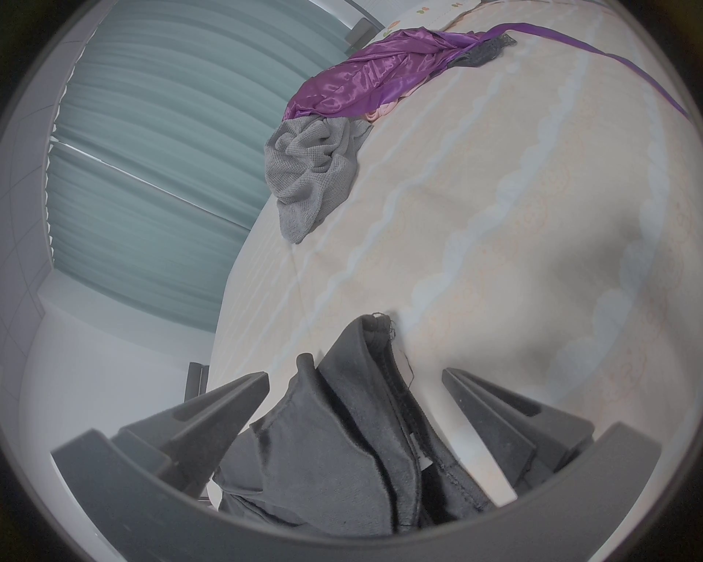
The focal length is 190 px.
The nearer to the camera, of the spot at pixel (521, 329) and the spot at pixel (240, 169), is the spot at pixel (521, 329).
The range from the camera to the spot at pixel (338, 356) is 11.8cm.
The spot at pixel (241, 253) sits 121.4cm from the camera.
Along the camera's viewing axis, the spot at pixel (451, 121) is 13.2cm out.
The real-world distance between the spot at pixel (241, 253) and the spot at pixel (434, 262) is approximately 139.3cm.
